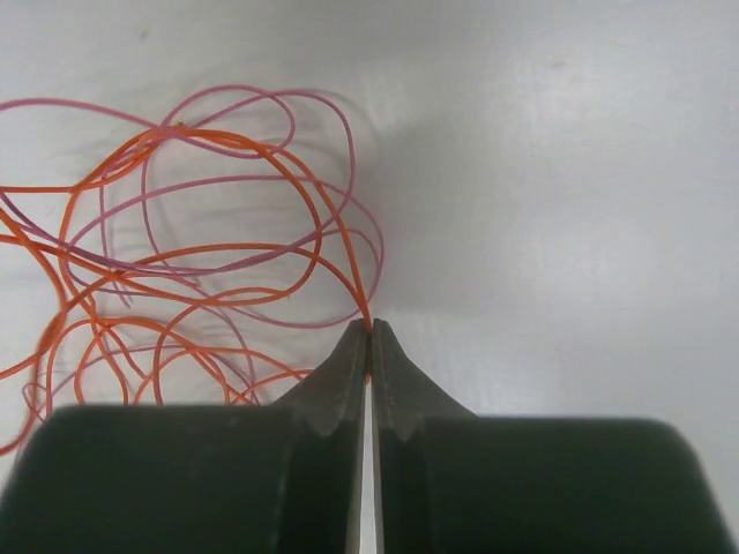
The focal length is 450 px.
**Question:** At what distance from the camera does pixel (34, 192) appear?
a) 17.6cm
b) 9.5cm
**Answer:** a) 17.6cm

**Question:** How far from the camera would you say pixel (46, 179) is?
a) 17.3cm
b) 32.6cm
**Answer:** a) 17.3cm

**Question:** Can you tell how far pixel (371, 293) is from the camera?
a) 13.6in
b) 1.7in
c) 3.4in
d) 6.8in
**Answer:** d) 6.8in

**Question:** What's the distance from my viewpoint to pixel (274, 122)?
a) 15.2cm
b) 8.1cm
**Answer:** a) 15.2cm

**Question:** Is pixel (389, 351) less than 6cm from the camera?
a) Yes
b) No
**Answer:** b) No

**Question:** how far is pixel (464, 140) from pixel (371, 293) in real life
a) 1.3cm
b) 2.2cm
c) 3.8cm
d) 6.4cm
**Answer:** d) 6.4cm

